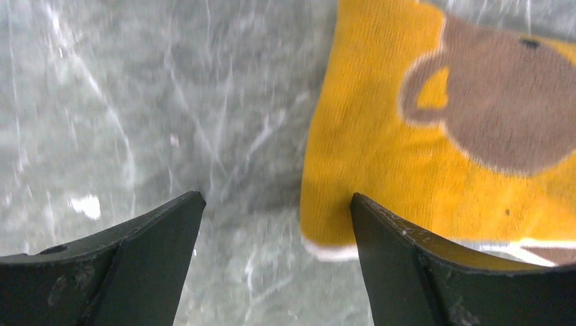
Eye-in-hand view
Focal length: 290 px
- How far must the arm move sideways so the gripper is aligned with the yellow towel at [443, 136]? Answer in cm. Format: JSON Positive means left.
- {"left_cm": -8.7}
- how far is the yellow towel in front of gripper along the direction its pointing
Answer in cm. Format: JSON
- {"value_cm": 2.7}
